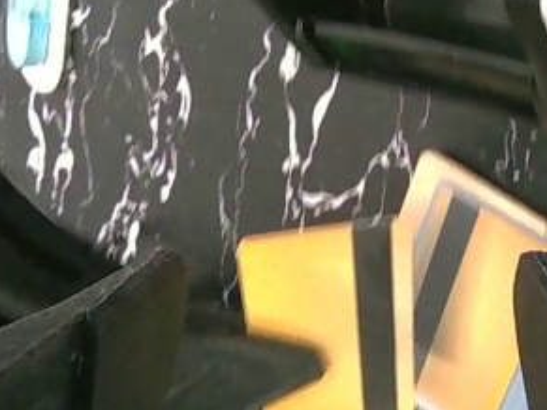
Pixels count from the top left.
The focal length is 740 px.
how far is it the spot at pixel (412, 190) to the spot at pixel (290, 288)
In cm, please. ~8.6 centimeters
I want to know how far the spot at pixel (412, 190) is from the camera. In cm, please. ~29.3 centimeters
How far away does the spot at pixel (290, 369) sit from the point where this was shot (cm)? ~23.9 centimeters
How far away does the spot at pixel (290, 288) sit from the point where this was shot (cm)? ~23.1 centimeters
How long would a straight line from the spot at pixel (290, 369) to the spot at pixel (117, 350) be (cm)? ~12.8 centimeters
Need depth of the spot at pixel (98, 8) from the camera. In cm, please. ~45.6 centimeters
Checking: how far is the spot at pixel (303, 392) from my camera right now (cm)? ~25.1 centimeters
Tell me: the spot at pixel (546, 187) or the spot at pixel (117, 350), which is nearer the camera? The spot at pixel (117, 350)
